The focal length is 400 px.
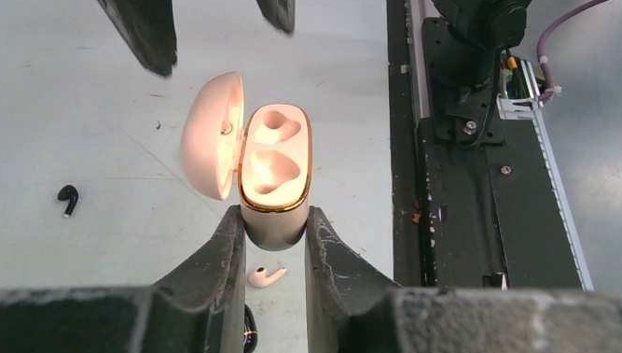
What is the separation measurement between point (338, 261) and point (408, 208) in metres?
0.318

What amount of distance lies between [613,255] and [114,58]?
56.8 centimetres

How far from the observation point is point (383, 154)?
417 millimetres

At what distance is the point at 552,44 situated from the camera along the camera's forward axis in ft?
1.673

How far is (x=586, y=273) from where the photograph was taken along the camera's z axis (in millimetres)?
350

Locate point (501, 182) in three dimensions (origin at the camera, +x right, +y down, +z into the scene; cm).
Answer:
(18.1, 0.5, 39.4)

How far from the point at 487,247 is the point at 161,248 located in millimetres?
288

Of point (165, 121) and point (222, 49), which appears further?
point (222, 49)

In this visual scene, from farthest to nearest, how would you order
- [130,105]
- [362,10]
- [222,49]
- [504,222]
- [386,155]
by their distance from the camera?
[362,10]
[222,49]
[130,105]
[386,155]
[504,222]

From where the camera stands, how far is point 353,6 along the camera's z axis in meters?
0.553

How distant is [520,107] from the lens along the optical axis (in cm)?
44.8

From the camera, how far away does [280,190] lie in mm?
119

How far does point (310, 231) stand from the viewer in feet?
0.399

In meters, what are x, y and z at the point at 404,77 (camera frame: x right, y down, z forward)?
(0.115, -0.124, 0.502)

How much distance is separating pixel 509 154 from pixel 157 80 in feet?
1.306

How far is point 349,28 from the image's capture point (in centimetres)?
52.6

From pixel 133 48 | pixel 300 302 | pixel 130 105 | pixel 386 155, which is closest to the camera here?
pixel 133 48

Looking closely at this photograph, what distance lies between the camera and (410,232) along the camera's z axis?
1.254 feet

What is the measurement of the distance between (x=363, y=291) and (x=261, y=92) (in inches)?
16.11

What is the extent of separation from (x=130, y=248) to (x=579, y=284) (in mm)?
384

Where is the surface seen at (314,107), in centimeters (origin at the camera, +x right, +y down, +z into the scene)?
(0.3, -7.7, 44.9)

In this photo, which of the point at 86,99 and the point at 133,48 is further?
the point at 86,99

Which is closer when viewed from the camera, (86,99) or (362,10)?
(86,99)
